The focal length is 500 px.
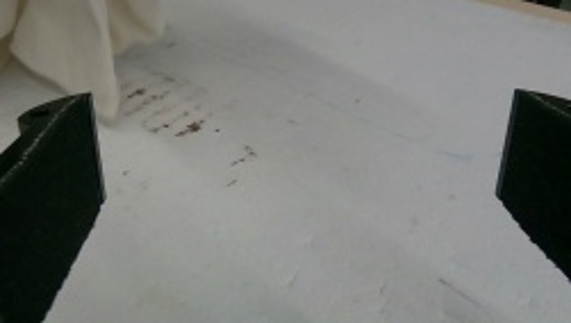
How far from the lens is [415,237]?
179 mm

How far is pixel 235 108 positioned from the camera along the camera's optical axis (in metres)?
0.243

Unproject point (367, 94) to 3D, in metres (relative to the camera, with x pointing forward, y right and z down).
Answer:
(0.258, 0.042, -0.035)

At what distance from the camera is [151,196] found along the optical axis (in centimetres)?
18.9

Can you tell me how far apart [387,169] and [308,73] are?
0.088m

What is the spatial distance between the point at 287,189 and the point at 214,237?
37mm

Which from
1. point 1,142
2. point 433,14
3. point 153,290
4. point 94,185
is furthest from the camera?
point 433,14

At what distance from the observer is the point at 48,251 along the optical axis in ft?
0.258

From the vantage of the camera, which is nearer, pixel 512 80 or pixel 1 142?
pixel 1 142

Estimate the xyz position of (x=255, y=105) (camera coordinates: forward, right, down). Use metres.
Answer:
(0.245, -0.015, -0.028)

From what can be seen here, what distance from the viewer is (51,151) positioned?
8.0 cm

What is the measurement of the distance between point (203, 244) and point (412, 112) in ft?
0.421

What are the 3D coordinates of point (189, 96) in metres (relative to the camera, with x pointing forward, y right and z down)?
(0.250, -0.049, -0.034)

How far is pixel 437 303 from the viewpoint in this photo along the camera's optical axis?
158 millimetres

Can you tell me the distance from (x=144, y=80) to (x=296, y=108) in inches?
3.37

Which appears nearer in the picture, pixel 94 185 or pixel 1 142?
pixel 94 185

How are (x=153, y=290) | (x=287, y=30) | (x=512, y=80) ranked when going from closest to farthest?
(x=153, y=290) < (x=512, y=80) < (x=287, y=30)

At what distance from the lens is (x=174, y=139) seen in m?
0.220

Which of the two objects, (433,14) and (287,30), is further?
(433,14)

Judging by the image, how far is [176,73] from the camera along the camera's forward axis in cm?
26.9

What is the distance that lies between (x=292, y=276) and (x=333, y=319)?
0.063 ft

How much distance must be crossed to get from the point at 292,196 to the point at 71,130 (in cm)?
11.3

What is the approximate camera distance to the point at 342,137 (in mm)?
226
